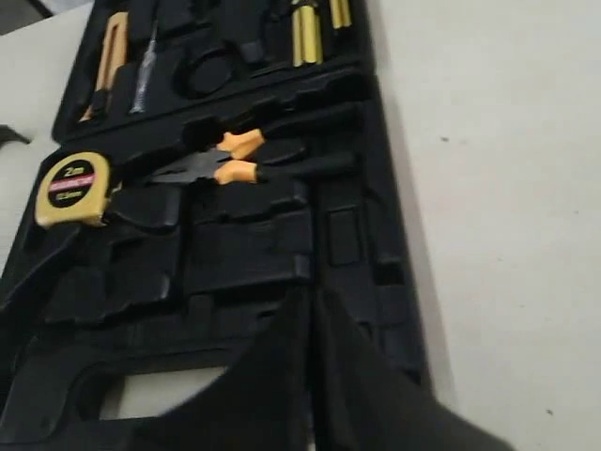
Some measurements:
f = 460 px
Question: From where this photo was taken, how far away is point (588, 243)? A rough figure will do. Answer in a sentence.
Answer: The range from the camera to point (588, 243) is 233 mm.

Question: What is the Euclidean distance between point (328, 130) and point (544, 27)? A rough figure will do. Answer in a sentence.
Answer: The direct distance between point (328, 130) and point (544, 27) works out to 160 mm.

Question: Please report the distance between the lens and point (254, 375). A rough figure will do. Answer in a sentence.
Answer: Point (254, 375) appears at a camera distance of 75 mm.

